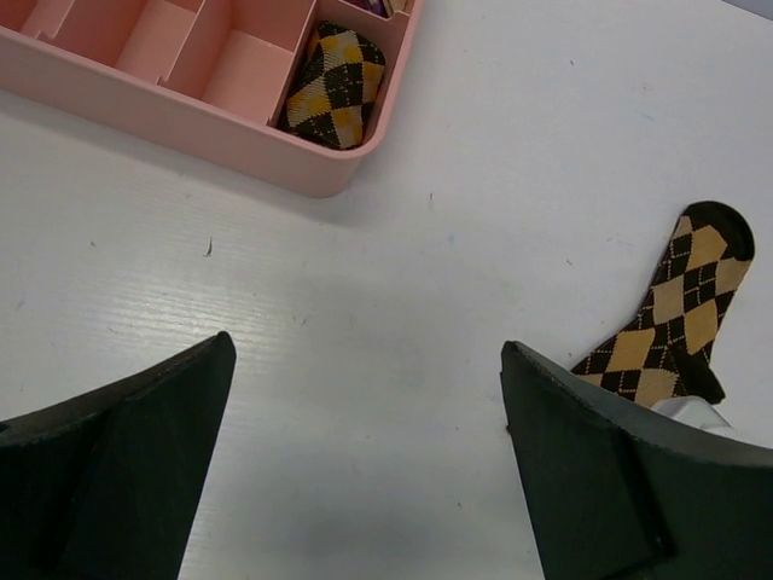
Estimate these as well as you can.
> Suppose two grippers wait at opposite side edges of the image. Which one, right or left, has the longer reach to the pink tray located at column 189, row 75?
right
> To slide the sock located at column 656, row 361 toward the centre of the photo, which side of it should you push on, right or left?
right
